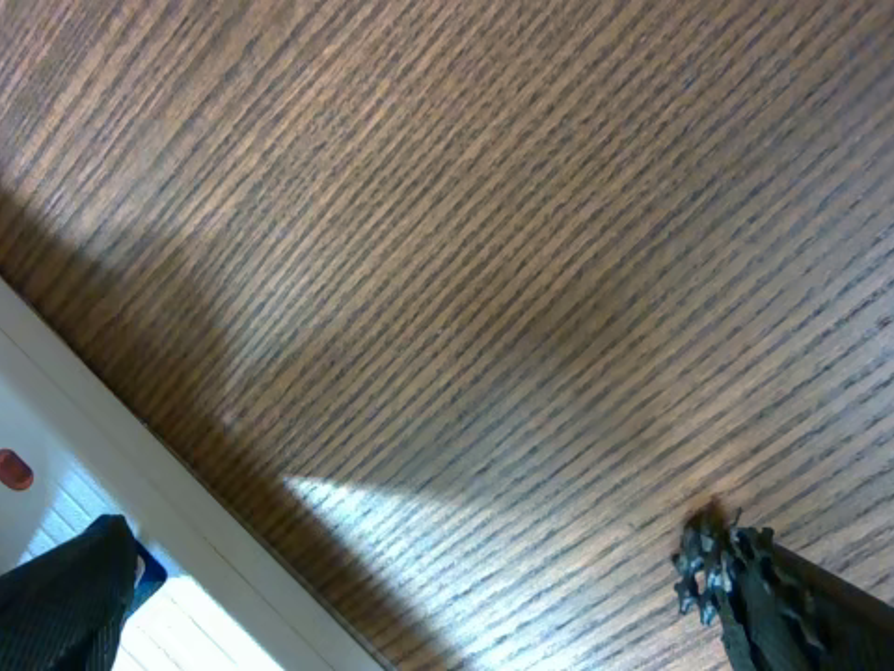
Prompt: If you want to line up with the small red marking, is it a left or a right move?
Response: Left.

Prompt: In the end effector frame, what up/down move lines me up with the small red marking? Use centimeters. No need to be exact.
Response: 1 cm up.

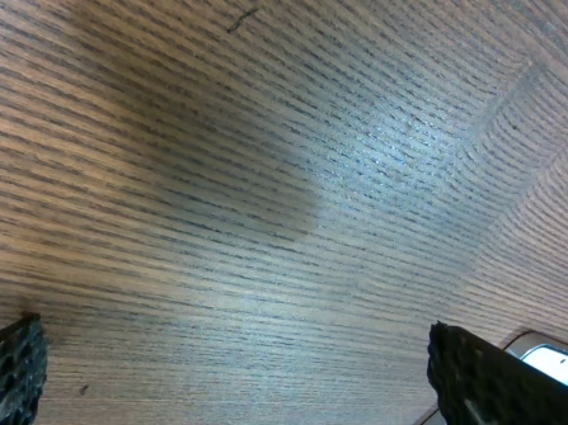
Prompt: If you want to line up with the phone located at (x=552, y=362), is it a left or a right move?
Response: Right.

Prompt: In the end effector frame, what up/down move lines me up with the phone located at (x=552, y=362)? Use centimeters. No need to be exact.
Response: 8 cm down.

